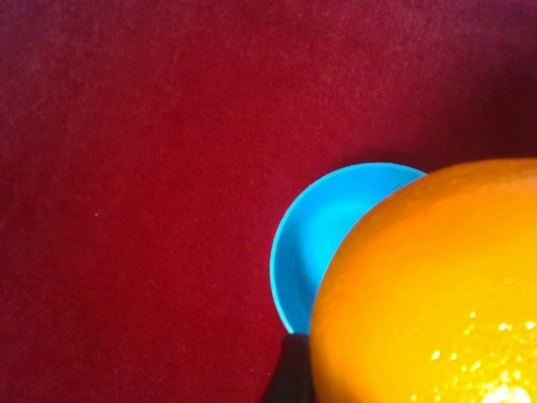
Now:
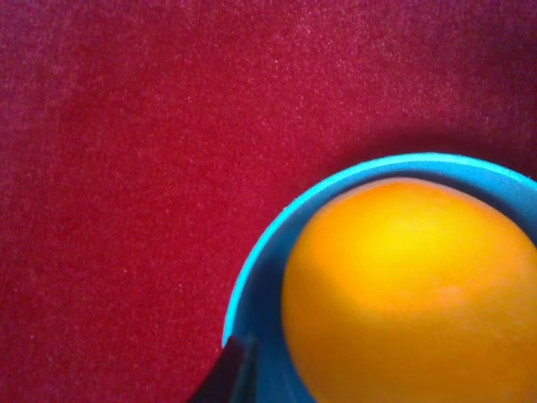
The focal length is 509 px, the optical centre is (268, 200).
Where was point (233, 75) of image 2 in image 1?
[274, 89]
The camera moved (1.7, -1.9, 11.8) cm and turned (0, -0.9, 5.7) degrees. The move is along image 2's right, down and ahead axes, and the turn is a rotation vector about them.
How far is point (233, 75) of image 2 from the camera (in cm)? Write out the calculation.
Match in image 1: (274, 89)
Lens distortion: small
Corrected for the turn = (274, 89) rotated by (0, 0.9, -5.7) degrees = (271, 89)
Shift in x = 271 - 233 = 38 px
Pixels from centre = 271 - 268 = 3 px
Depth = (focal length · move right - pixels from centre · move ahead) / shift = (509 · 1.7 - 3 · 11.8) / 38 = (865.3 - 35.4) / 38 = 829.9 / 38 = 21.8 cm
